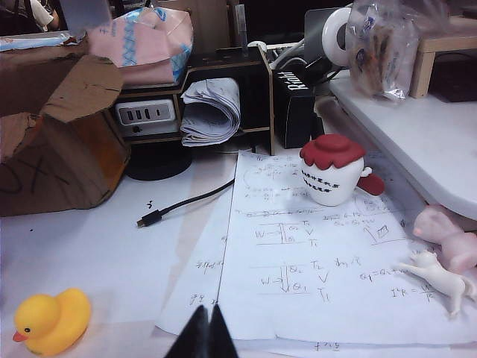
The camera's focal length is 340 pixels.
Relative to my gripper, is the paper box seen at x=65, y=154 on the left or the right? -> Easy: left.
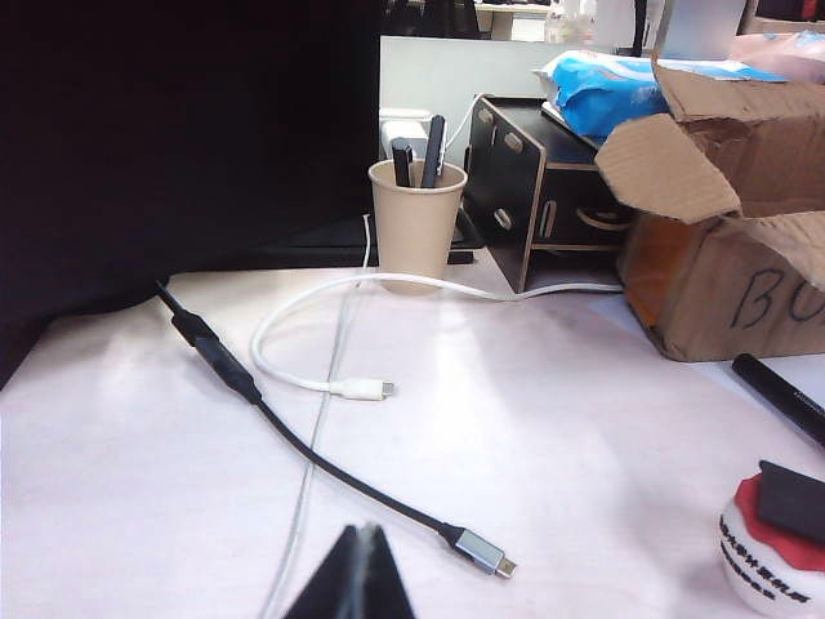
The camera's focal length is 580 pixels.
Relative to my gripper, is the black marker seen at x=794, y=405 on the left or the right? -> Easy: right.
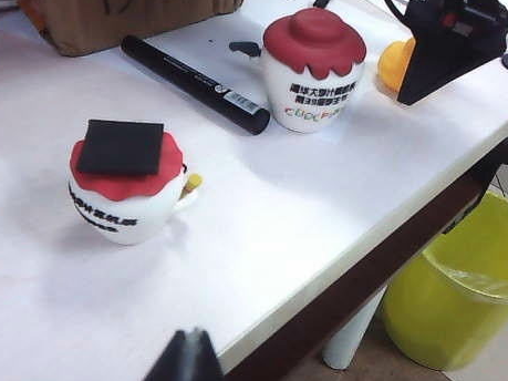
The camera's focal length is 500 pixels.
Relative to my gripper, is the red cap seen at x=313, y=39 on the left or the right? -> Easy: right.
